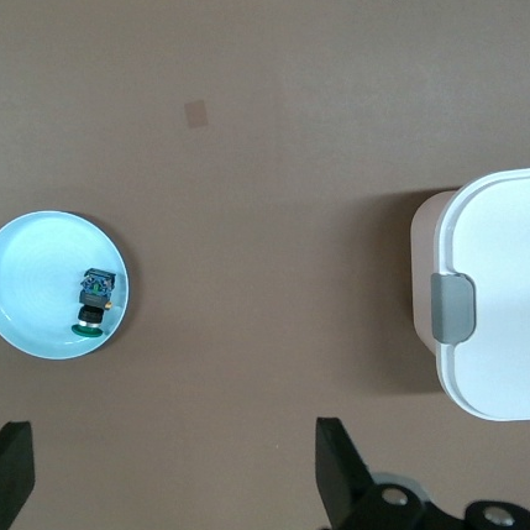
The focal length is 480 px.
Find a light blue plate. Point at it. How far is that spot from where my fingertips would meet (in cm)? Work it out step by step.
Where the fingertips would meet: pixel (177, 428), depth ≈ 16.4 cm
Light blue plate: pixel (35, 263), depth ≈ 59.0 cm
Forward = object depth - fingertip depth = 59.0 - 16.4 = 42.6 cm
Right of the fingertips ≈ -20.3 cm
Down from the fingertips ≈ -4.2 cm
Distance = √(forward² + right² + down²) = √(42.6² + (-20.3)² + (-4.2)²) = 47.4 cm
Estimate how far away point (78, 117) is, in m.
0.564
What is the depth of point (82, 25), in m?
0.548
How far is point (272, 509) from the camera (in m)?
0.633
